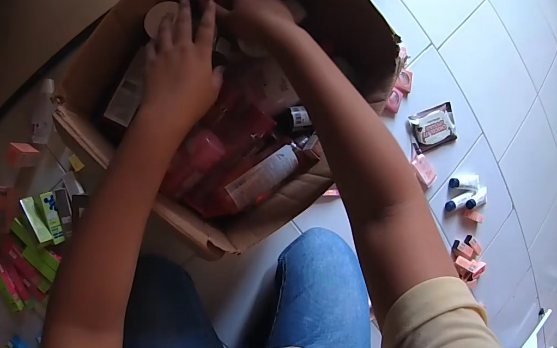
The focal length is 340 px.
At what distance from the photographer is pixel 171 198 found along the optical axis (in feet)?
1.448

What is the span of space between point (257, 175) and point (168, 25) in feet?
0.739

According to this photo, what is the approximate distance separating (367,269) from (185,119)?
22.7 cm

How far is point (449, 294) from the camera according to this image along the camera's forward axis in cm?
21.4

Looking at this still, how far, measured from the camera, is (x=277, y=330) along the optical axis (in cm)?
53.6

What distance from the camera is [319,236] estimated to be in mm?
636

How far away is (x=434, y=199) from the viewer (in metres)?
0.815

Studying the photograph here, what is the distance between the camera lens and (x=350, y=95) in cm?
33.0

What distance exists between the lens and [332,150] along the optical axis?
0.334 m

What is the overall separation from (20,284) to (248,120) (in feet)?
2.023

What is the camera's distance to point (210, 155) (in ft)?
1.404

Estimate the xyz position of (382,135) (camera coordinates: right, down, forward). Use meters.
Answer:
(0.102, -0.037, 0.313)

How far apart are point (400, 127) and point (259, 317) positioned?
549 millimetres

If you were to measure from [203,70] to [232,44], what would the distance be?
112 millimetres

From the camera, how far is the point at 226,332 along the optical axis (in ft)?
2.275

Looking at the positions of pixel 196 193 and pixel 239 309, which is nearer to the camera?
pixel 196 193

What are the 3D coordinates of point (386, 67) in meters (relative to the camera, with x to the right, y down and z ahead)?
(0.145, -0.138, 0.411)

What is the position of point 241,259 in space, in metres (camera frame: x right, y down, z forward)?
(-0.077, 0.184, 0.705)

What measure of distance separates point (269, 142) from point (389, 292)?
0.983 ft
